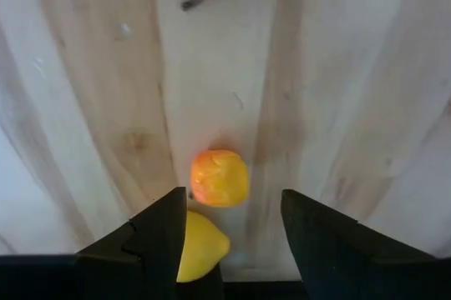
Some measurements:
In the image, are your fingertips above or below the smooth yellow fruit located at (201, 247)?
above
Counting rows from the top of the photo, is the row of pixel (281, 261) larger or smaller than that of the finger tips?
larger
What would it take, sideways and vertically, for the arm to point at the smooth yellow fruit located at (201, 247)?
left: 0.016 m; down: 0.056 m
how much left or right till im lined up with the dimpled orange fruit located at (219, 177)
left: 0.006 m
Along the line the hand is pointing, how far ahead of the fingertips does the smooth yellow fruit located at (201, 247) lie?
0.040 m
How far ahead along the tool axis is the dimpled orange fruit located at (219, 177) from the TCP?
0.022 m
